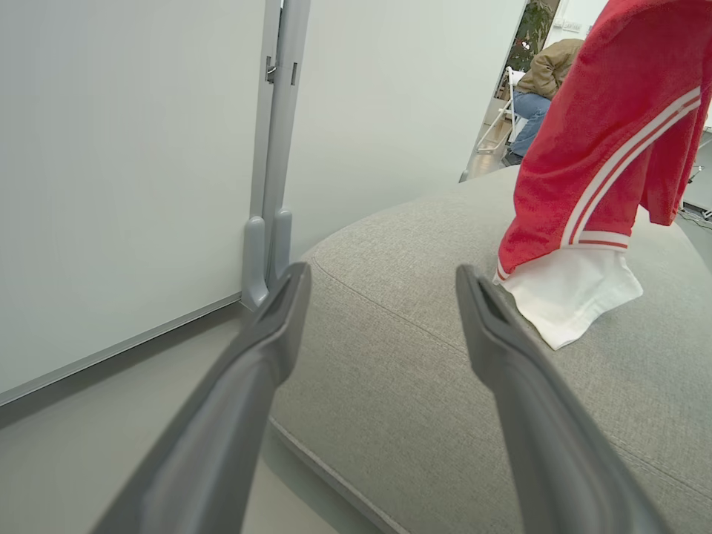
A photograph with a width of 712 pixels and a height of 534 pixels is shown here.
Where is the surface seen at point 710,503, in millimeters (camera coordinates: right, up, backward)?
(255, -172, -238)

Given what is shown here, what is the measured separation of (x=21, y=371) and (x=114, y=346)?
0.12 metres

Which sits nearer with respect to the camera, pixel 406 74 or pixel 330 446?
pixel 330 446

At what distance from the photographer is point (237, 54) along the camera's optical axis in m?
0.50

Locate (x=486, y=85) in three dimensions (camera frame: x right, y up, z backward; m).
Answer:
(0.453, 0.627, -1.197)

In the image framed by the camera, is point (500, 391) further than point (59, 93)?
No

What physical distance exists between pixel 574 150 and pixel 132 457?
64.2 cm

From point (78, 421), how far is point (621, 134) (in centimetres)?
73.8

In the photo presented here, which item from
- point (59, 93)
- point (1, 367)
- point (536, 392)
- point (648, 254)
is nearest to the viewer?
point (536, 392)

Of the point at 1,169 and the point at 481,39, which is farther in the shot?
the point at 481,39

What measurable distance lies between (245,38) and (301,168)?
25.1 centimetres

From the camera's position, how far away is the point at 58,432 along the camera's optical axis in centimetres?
50.7

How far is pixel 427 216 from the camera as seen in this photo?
50.4 centimetres

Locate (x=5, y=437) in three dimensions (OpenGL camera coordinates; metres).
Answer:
(-0.468, -0.229, -0.485)

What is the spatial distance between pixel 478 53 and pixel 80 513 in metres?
1.31

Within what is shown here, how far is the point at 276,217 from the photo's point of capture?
70.8 centimetres

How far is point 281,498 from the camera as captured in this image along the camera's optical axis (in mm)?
499

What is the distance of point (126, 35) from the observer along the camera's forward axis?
1.269ft

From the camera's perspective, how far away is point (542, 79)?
2.55 m

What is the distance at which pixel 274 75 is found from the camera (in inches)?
22.47

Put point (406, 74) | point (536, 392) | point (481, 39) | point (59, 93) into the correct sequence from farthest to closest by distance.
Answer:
point (481, 39) > point (406, 74) > point (59, 93) > point (536, 392)

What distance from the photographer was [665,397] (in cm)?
28.4

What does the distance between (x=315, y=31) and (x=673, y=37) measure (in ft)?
1.66
